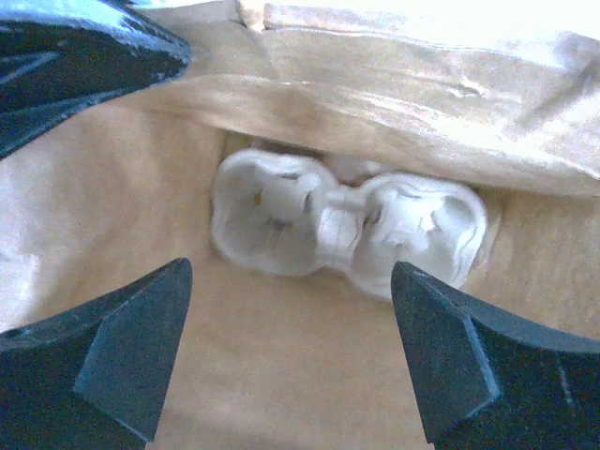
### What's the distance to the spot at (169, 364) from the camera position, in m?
Roughly 0.13 m.

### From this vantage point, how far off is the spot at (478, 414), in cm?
Roughly 8 cm.

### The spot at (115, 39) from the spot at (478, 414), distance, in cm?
Roughly 11 cm.

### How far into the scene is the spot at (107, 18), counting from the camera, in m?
Roughly 0.07 m.

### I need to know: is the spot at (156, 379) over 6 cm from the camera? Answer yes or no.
Yes.

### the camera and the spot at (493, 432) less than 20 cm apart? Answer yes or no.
Yes.

